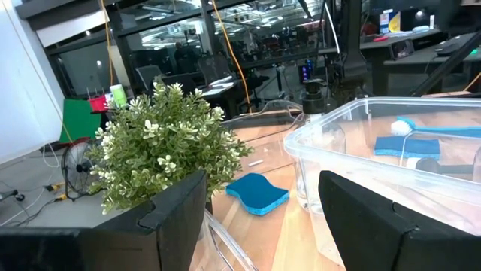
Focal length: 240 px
Question: My camera shows the blue sponge near (261, 196); should I move up or down in this frame to point straight at it?
Answer: down

Question: How much more forward travel do the fingers need to be level with the blue sponge near (261, 196), in cm? Digits only.
Answer: 25.4

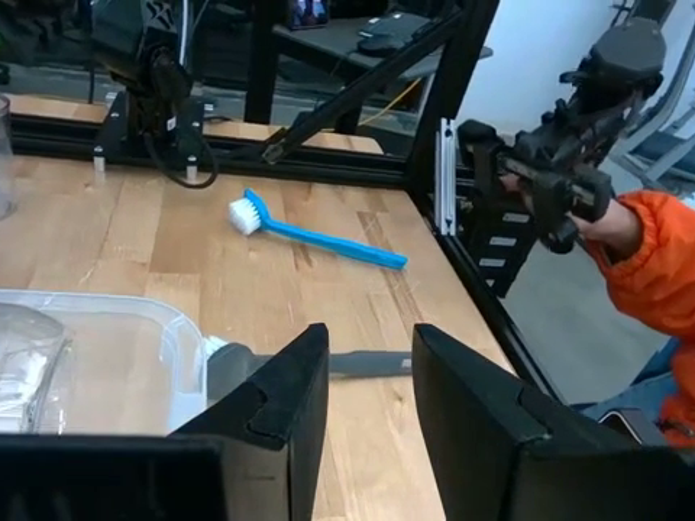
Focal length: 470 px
Question: How much more forward travel do the fingers need to be level with the blue brush near (251, 219), in cm? Digits only.
Answer: 40.5

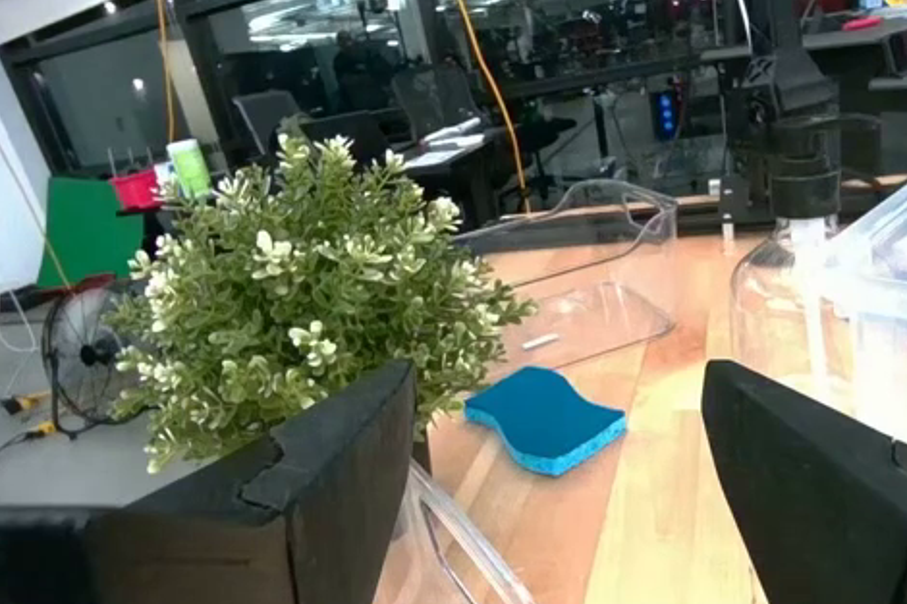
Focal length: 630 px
Question: How much more forward travel do the fingers need to be level with the blue sponge near (554, 427), in cm? Digits only.
Answer: 25.5

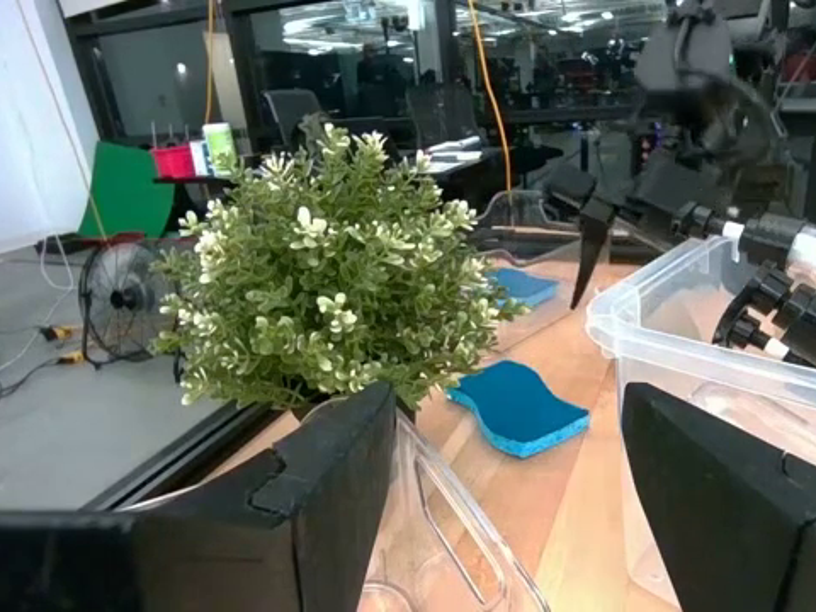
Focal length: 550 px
Question: How much more forward travel do the fingers need to be level with the blue sponge near (531, 422), in cm? Digits only.
Answer: 25.6

